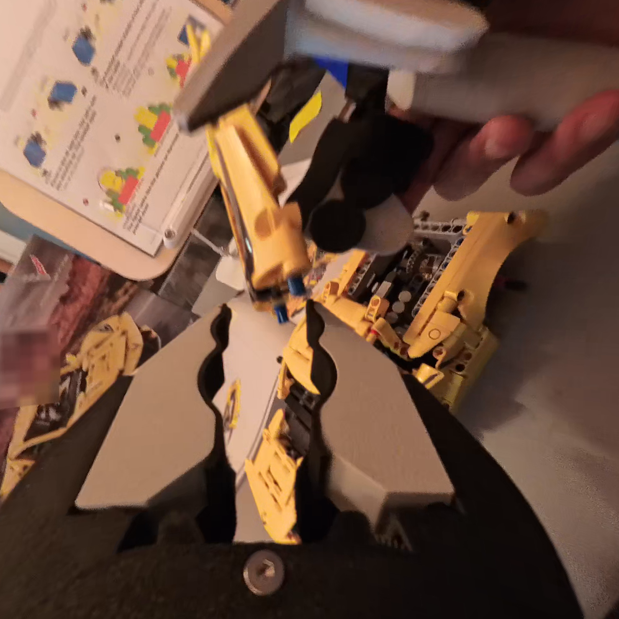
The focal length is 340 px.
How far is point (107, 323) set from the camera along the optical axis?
1.410ft

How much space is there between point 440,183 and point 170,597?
0.19m

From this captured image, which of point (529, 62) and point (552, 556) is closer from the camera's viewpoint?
point (552, 556)

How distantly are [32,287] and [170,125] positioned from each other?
10.31 inches

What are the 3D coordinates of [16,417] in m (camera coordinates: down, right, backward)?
(0.137, -0.369, -0.375)

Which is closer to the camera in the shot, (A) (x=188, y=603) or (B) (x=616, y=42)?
(A) (x=188, y=603)

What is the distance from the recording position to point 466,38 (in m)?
0.09

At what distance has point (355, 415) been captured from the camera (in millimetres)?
81

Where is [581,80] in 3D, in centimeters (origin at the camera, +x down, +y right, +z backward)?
(-7.6, 9.0, -13.2)

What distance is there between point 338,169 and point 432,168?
44mm

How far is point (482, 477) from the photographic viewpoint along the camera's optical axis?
69mm

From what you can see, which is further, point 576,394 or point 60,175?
point 60,175

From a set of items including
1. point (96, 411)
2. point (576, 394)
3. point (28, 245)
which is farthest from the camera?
point (28, 245)

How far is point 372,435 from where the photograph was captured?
7.6 cm

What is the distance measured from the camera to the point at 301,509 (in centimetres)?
20.7

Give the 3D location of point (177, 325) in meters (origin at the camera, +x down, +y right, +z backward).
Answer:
(0.027, -0.199, -0.483)

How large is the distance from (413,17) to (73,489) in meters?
0.13

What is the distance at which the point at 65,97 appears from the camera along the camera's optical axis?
394 millimetres

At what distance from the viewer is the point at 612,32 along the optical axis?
0.13m

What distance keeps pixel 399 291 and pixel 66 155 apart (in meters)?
0.43

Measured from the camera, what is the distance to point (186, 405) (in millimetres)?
79

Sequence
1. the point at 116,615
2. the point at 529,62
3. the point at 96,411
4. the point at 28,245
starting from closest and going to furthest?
1. the point at 116,615
2. the point at 96,411
3. the point at 529,62
4. the point at 28,245

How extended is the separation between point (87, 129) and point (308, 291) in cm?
33.6
